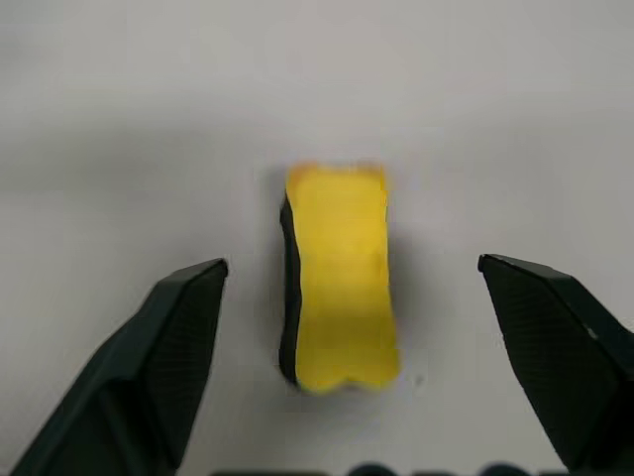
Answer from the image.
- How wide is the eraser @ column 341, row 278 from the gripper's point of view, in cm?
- About 3.7 centimetres.
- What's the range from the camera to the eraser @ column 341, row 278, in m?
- About 0.130 metres.
